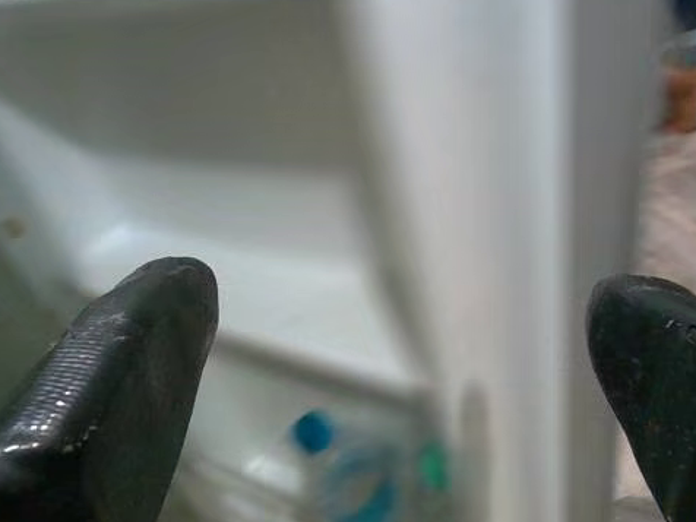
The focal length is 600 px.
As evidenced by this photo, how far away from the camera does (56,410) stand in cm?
5.9

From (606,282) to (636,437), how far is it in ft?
0.10

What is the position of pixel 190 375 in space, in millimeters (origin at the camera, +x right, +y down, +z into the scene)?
(-24, 17, 90)

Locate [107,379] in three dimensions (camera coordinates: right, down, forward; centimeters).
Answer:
(-2.6, 1.3, 6.5)

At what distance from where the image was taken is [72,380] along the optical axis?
0.204 feet

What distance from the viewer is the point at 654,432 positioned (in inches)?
3.13

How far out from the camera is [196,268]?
10.0 centimetres

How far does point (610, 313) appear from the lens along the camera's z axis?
96 millimetres

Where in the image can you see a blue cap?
(313, 432)

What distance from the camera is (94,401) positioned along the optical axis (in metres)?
0.06

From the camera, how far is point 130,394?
0.226ft

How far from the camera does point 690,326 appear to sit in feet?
0.25
